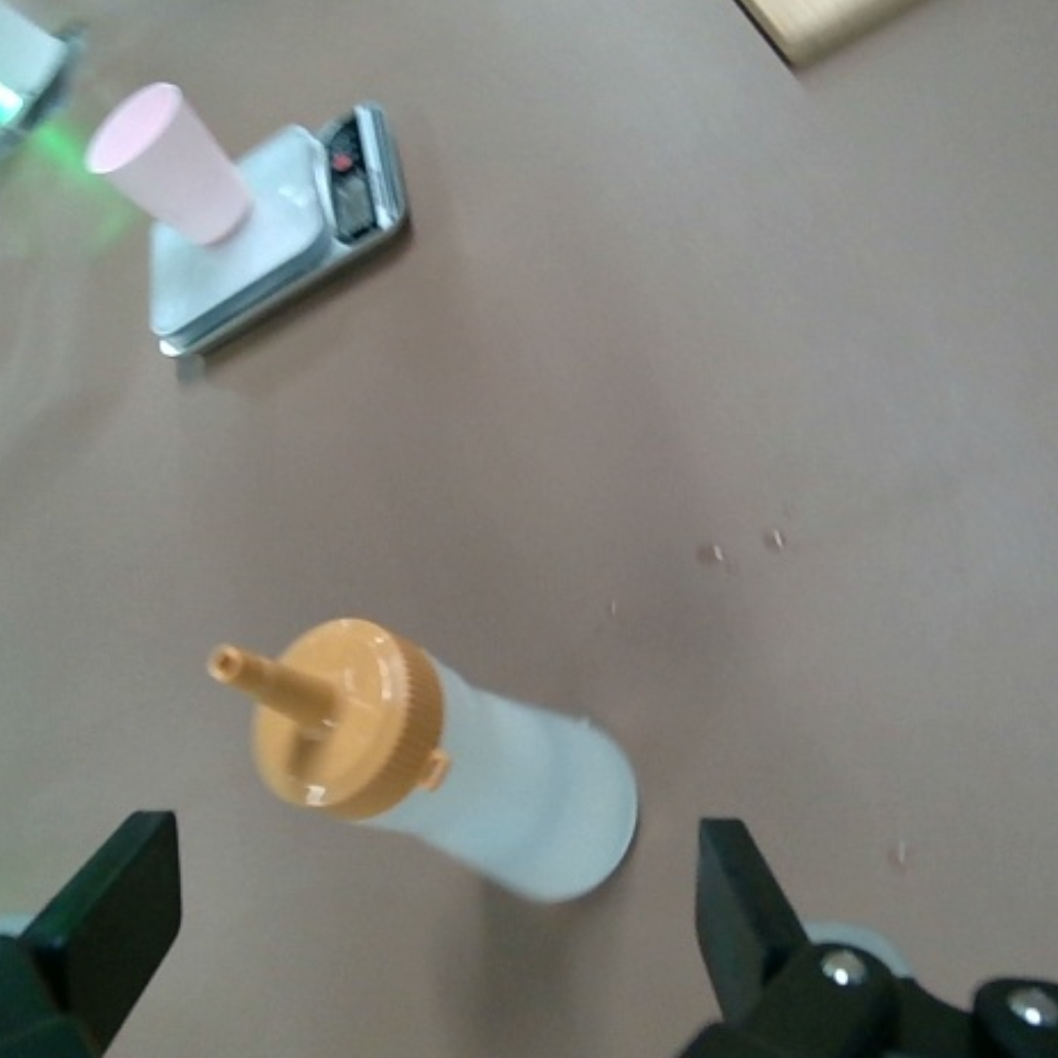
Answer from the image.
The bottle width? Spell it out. Two inches.
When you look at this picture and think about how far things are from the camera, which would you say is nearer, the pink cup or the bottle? The bottle.
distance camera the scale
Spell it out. Twenty-four inches.
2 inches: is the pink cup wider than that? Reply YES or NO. YES.
